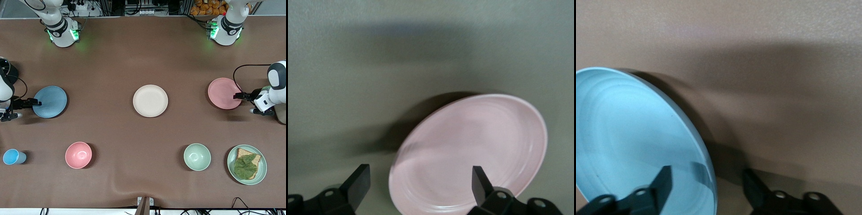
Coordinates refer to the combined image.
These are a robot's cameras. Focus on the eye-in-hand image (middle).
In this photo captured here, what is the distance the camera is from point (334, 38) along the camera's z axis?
0.136m

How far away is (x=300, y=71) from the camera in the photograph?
13.9cm

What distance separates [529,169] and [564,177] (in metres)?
0.136

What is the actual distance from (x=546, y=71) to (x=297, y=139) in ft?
0.909

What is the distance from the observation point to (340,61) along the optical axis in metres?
0.144

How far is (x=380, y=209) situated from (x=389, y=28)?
215 mm

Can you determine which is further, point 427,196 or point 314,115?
point 427,196

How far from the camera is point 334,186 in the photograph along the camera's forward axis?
181mm

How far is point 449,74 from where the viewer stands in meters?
0.175

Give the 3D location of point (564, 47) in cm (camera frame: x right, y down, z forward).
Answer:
(15.3, -7.2, 19.9)

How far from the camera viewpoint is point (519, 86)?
0.674ft

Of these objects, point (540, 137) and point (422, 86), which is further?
point (540, 137)

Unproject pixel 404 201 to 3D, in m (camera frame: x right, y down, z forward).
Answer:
(-0.034, 0.110, 0.206)

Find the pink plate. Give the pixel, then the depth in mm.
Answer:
(475,147), 221 mm

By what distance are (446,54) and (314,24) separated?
10.9 centimetres

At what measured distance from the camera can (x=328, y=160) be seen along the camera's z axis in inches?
6.97

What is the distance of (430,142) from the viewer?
19.7cm

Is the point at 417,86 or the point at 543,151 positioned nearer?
the point at 417,86
